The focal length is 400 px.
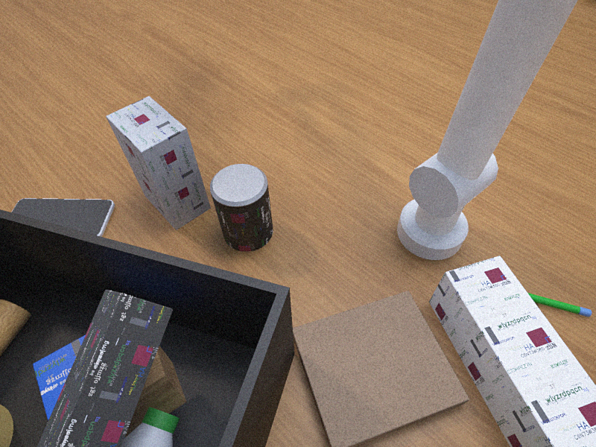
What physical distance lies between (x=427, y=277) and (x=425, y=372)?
0.14 m

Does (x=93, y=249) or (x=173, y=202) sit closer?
(x=93, y=249)

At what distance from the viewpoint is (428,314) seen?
0.51m

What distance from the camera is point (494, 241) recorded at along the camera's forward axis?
575 mm

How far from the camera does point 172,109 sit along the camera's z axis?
77.7 centimetres

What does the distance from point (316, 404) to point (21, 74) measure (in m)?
0.92

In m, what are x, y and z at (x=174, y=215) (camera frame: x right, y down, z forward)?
(-0.179, -0.011, 0.576)

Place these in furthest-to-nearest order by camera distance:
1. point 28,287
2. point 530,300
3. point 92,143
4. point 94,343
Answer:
1. point 92,143
2. point 28,287
3. point 530,300
4. point 94,343

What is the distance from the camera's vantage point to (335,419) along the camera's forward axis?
0.41m

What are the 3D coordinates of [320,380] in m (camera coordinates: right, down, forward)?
(0.025, 0.174, 0.440)

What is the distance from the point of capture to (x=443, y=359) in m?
0.45

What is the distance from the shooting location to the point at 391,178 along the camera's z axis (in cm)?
65.4

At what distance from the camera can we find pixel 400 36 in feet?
3.05

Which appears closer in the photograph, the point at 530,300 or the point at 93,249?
the point at 93,249

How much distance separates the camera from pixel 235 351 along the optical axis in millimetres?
482

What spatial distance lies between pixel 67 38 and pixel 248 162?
0.64 m

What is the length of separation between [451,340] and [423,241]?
0.431 ft
